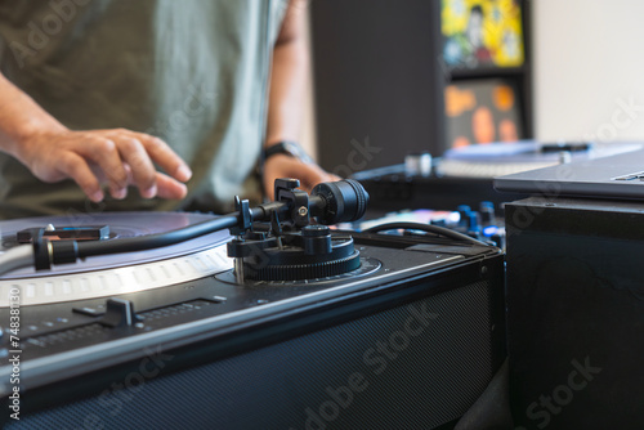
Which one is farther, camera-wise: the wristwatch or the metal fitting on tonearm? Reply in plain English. Of the wristwatch and the metal fitting on tonearm, the camera is farther from the wristwatch.
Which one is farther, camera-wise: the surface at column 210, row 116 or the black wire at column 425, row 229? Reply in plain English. Of the surface at column 210, row 116 and the black wire at column 425, row 229, the camera is farther from the surface at column 210, row 116.
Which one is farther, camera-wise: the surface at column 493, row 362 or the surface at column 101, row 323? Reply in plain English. Of the surface at column 493, row 362 and the surface at column 101, row 323, the camera is farther from the surface at column 493, row 362.
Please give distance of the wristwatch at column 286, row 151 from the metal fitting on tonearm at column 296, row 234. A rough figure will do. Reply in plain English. The vector from the wristwatch at column 286, row 151 to the metal fitting on tonearm at column 296, row 234 has a length of 445 millimetres.
